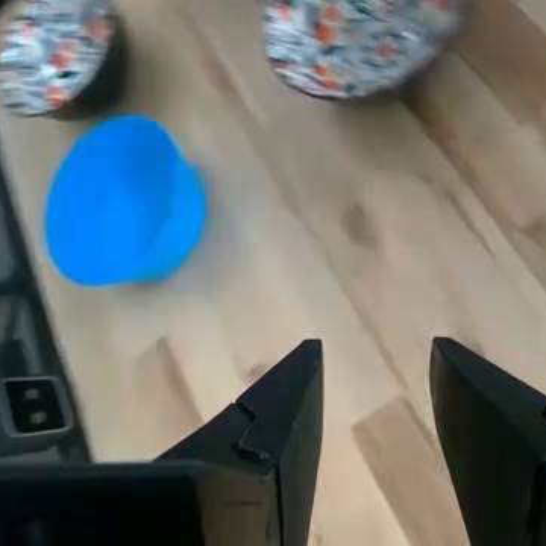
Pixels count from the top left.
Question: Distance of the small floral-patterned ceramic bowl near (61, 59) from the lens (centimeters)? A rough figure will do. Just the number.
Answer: 42

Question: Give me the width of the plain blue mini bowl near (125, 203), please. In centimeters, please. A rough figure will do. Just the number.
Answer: 12

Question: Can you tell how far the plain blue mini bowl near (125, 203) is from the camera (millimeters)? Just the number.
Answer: 383

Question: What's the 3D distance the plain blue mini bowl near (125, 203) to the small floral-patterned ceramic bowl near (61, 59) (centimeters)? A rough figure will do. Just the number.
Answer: 15

